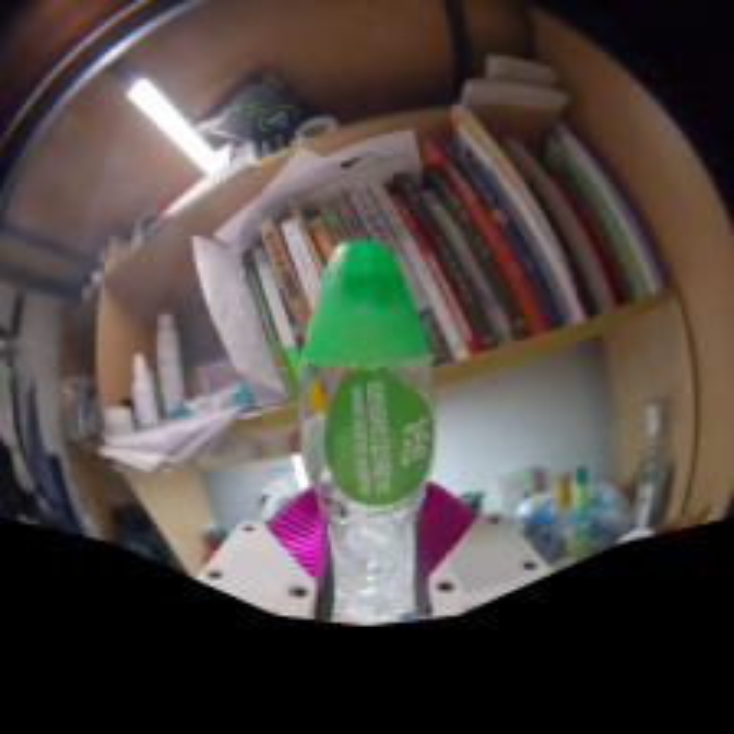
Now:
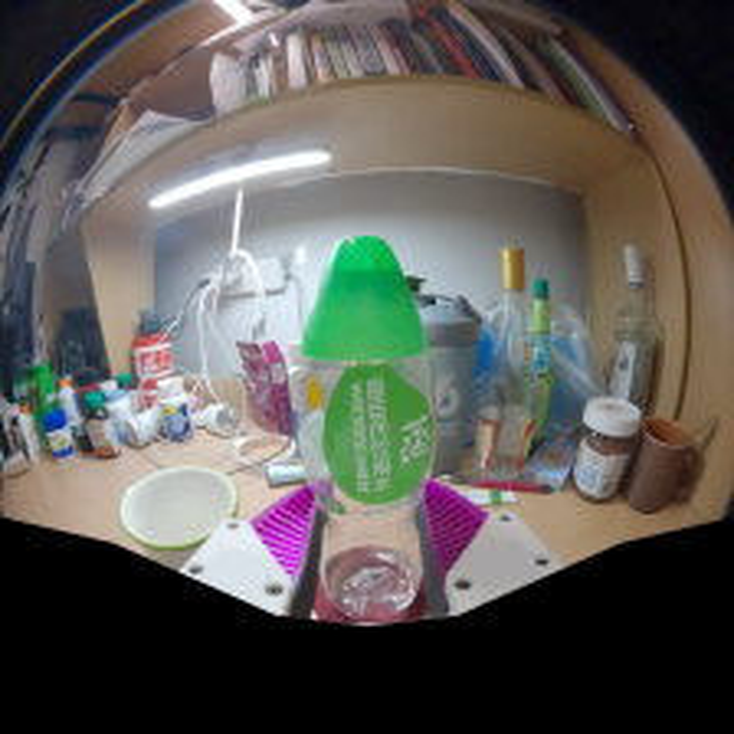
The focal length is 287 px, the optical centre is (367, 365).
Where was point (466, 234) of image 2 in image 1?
[502, 406]
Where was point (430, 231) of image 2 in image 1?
[469, 413]
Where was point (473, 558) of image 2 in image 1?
on the gripper
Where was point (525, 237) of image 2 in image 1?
[552, 387]
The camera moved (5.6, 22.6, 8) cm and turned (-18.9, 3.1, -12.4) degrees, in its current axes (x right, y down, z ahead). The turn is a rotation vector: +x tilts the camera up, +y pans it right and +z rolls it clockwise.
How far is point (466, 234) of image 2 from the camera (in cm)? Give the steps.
Same point in image 1: (502, 406)
Lens distortion: too large to triangulate
Depth by eye ≈ 52.7 cm
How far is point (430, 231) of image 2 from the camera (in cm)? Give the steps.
Same point in image 1: (469, 413)
Lens distortion: too large to triangulate
Depth by eye ≈ 53.9 cm
